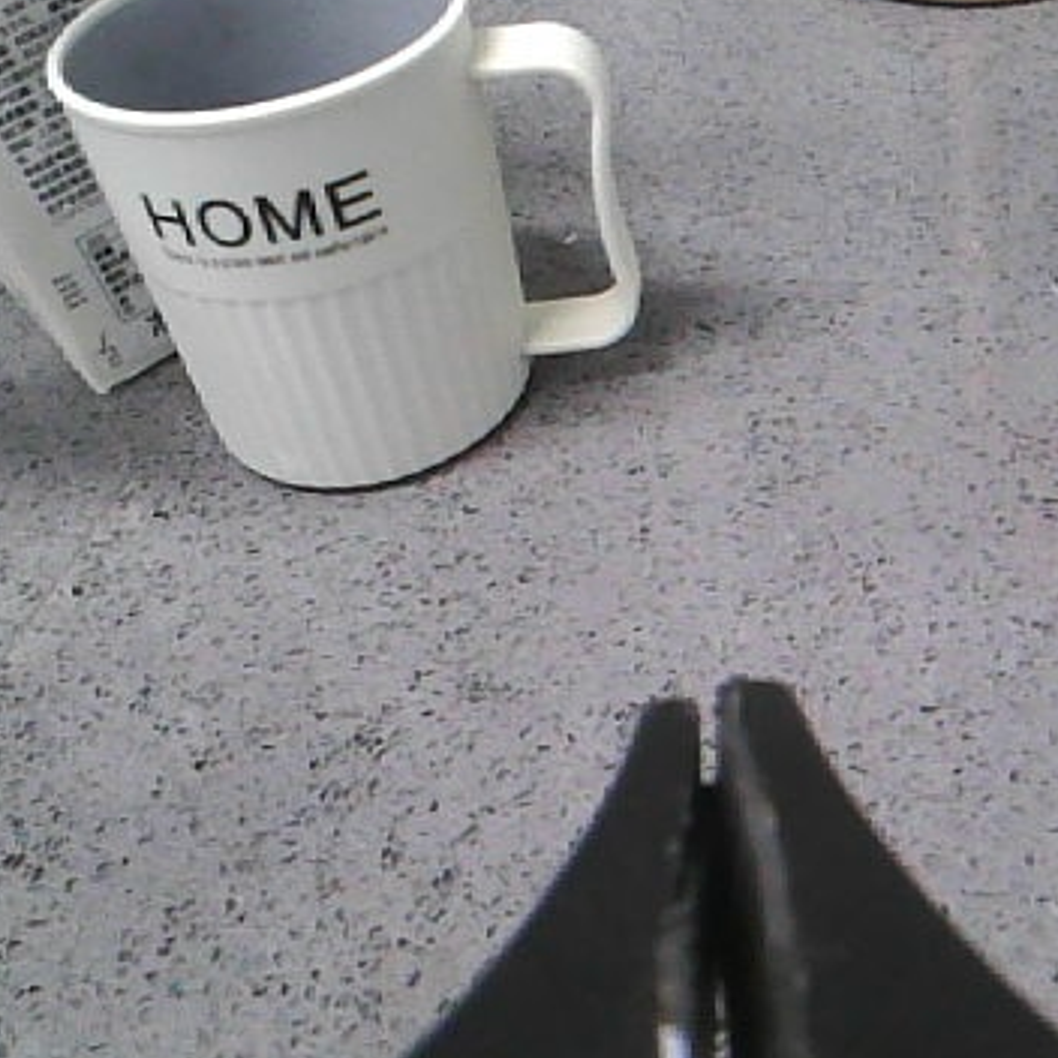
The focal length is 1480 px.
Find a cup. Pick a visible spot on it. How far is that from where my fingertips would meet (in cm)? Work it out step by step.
Where the fingertips would meet: pixel (729, 804), depth ≈ 11.7 cm
Cup: pixel (275, 109), depth ≈ 26.8 cm
Forward = object depth - fingertip depth = 26.8 - 11.7 = 15.1 cm
Right of the fingertips ≈ -7.8 cm
Down from the fingertips ≈ -8.4 cm
Total distance = √(forward² + right² + down²) = √(15.1² + (-7.8)² + (-8.4)²) = 19.0 cm
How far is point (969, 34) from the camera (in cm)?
46.6
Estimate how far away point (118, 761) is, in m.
0.28
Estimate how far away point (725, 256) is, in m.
0.39
